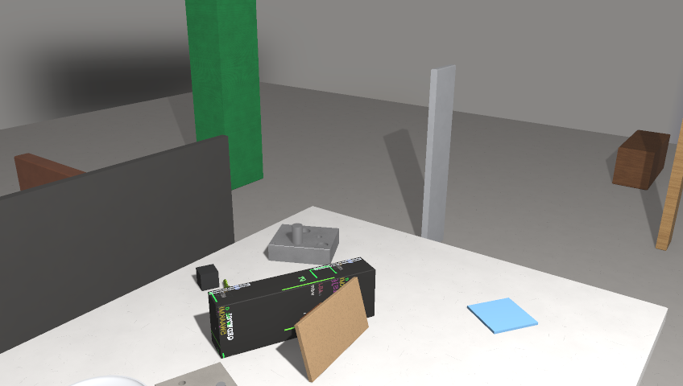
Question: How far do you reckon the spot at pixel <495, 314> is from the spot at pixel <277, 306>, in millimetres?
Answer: 338mm.

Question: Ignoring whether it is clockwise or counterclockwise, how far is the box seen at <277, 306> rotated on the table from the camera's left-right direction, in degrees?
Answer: 27°.

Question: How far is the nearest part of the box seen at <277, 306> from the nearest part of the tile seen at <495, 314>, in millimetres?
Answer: 150mm.

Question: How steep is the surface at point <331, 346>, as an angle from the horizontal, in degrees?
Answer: 75°.

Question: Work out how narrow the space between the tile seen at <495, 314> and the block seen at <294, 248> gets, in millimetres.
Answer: 260mm.

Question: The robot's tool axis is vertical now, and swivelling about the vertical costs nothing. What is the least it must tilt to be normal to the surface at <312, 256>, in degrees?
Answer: 90°.

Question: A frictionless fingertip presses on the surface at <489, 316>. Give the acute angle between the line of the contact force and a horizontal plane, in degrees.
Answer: 90°.

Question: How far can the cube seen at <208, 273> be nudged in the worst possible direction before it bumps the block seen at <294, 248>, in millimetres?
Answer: 111mm.

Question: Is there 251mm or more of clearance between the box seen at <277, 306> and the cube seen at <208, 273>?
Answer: No.

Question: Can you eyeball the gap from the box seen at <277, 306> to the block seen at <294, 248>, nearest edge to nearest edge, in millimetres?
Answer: 135mm.

